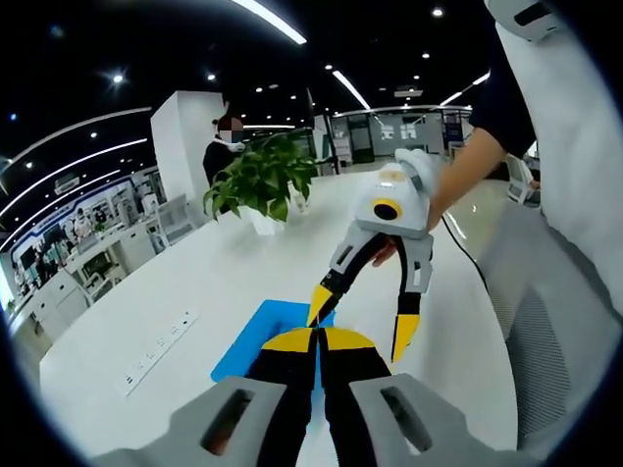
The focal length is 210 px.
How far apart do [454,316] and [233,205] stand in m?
0.673

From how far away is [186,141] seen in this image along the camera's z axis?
2.483m

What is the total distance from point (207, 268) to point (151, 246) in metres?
2.120

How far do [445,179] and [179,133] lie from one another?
338.9 cm

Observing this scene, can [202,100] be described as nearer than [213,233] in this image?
No

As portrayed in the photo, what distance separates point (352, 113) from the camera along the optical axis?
498.0 cm

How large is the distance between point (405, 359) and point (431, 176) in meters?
0.232

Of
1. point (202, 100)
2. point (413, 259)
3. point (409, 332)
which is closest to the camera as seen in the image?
point (409, 332)

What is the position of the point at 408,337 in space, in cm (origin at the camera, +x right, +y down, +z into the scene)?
(8.8, 9.5, 15.7)

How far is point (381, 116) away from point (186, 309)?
20.094 feet

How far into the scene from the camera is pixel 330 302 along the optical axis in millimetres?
214

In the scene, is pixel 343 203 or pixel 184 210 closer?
pixel 343 203

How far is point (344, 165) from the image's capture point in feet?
18.609

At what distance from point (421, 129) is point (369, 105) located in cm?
160.3

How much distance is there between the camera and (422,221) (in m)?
0.174

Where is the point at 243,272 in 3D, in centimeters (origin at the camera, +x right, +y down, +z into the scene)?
(-18.1, 10.3, 52.7)

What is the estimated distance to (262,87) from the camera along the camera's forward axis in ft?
11.228

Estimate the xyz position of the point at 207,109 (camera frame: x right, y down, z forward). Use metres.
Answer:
(-1.773, -2.099, 2.726)

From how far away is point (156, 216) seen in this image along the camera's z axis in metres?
1.864

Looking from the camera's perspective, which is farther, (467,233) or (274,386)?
(467,233)

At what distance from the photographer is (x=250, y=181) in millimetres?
600

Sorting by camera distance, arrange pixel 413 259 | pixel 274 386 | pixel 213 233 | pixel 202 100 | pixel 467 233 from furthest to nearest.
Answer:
pixel 202 100 → pixel 467 233 → pixel 213 233 → pixel 413 259 → pixel 274 386

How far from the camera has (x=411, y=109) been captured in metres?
4.518
